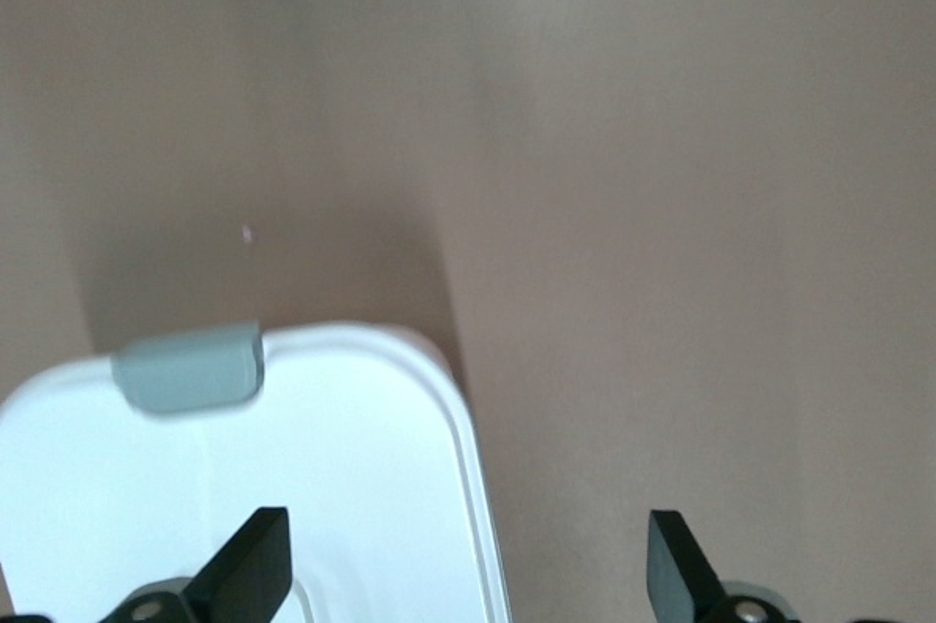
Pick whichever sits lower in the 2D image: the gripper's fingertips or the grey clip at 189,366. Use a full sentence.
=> The gripper's fingertips are lower in the 2D image.
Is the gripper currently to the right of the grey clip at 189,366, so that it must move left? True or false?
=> true
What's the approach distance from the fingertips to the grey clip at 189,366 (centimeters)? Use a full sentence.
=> The axial distance from the jaws to the grey clip at 189,366 is 10.4 cm.
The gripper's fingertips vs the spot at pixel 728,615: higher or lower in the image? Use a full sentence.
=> The gripper's fingertips are higher in the image.
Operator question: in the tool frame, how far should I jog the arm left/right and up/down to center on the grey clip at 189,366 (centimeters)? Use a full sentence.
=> The sideways and vertical offset from the gripper's axis to the grey clip at 189,366 is 13.0 cm left and 3.0 cm up.
